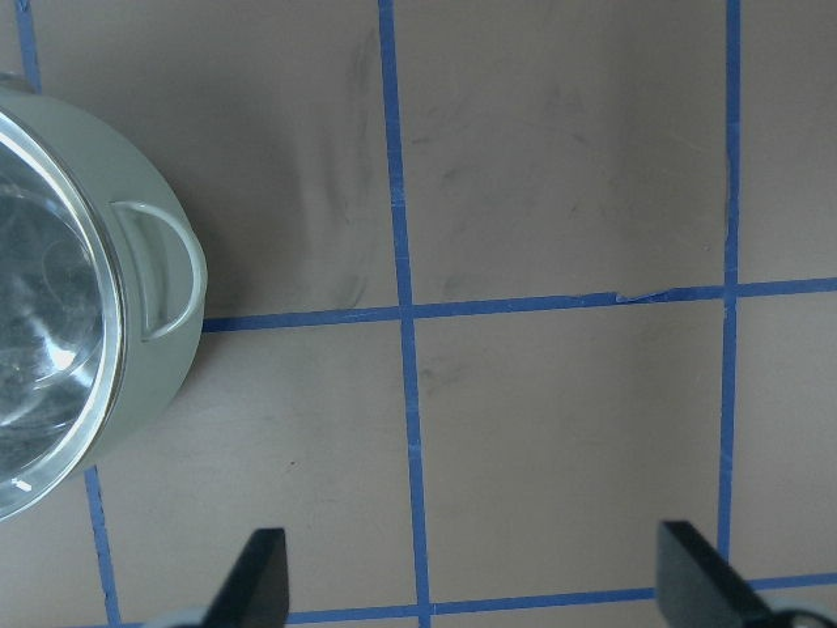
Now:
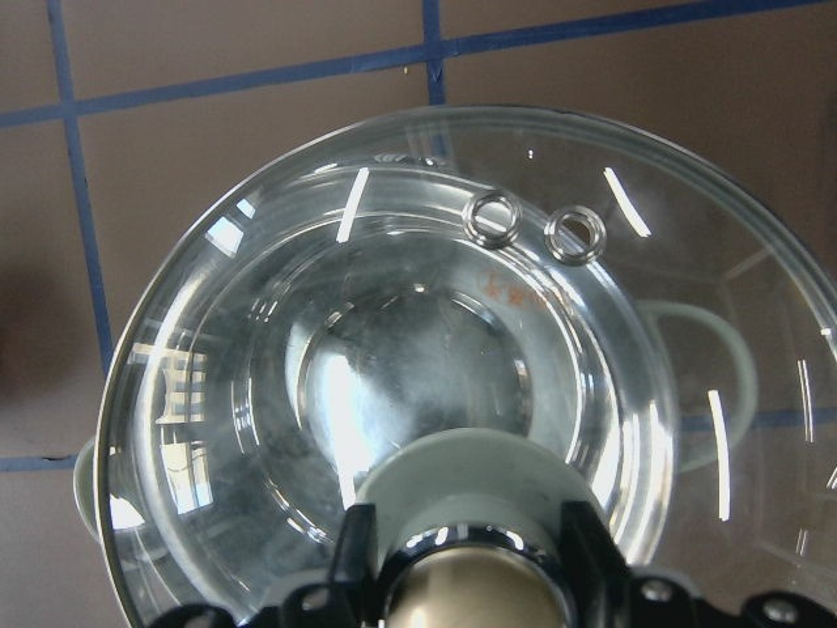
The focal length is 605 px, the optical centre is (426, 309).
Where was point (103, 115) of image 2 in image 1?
out of view
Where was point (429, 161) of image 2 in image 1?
out of view
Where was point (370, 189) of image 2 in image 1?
out of view
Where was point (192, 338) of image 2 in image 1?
out of view
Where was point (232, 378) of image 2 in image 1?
out of view
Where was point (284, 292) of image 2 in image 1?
out of view
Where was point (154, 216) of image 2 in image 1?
out of view
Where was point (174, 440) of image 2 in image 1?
out of view
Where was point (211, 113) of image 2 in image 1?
out of view
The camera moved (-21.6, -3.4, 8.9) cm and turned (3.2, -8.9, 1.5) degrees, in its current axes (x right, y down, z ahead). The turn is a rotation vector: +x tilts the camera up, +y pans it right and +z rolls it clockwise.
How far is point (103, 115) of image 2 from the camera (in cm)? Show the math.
Same point in image 1: out of view, so can't triangulate
Estimated depth ~ 38.7 cm
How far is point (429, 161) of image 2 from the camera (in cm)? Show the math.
Same point in image 1: out of view, so can't triangulate
Estimated depth ~ 21.6 cm
